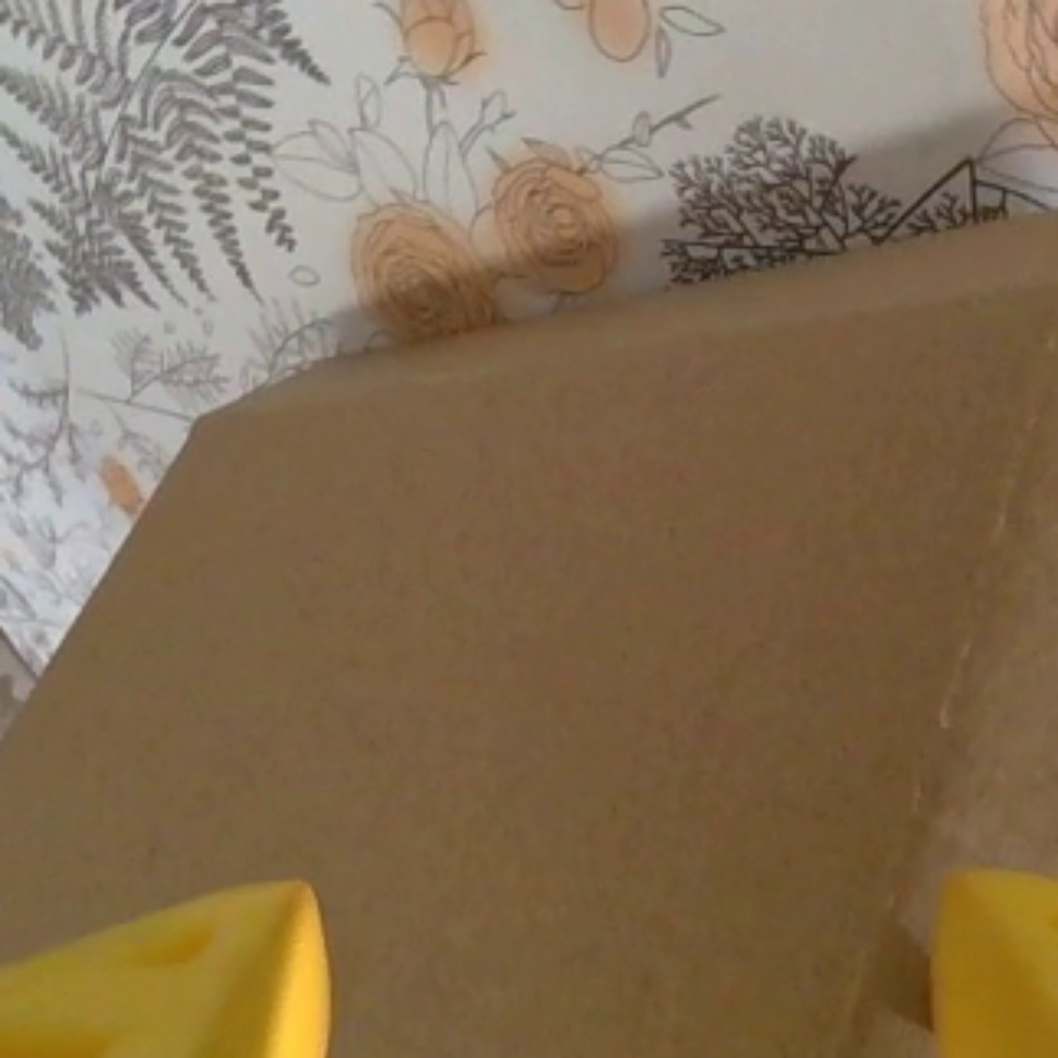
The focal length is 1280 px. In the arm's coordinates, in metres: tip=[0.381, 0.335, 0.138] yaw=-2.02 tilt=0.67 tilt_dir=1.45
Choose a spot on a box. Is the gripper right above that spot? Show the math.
Box: at (623, 646)
Spot straight below the gripper: (843, 673)
Offset right in the picture ≈ -0.026 m
Offset up in the picture ≈ -0.013 m, after correcting for the viewing angle (in raw pixels, the point is above the landing spot)
Picture right, in the arm's axes = (cos(yaw), sin(yaw)) = (cos(-2.02), sin(-2.02)) = (-0.434, -0.901)
Picture up, in the arm's axes = (-sin(yaw), cos(yaw)) = (0.901, -0.434)
Move = offset right × picture right + offset up × picture up = -0.026 × (-0.434, -0.901) + (-0.013) × (0.901, -0.434) = (0.000, 0.029) m
New position = tip + move = (0.381, 0.335) + (0.000, 0.029) = (0.381, 0.364) m
Length of the move = √(0.000² + 0.029²) = 0.029 m
Lined up (within 0.02 m)? 0.029 ≥ 0.02, so no
